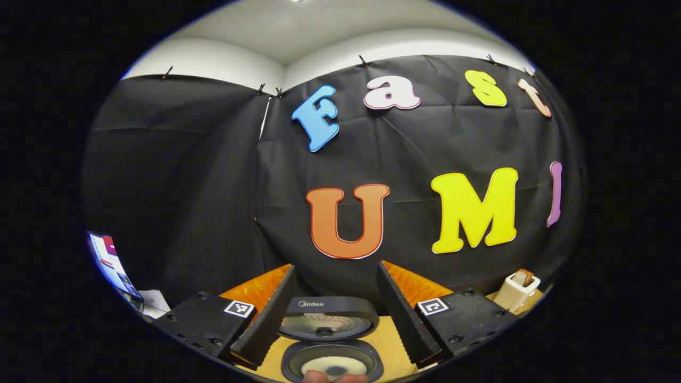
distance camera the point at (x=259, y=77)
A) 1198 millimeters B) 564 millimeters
A
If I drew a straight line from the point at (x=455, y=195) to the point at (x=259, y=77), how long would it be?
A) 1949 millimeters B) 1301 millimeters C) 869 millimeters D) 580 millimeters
A
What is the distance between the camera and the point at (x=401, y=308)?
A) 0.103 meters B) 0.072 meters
B
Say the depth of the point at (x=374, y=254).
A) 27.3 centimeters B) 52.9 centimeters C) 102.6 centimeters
B
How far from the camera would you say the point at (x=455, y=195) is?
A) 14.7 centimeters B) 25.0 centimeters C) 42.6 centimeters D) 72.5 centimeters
C
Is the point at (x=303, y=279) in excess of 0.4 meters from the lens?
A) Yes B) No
A
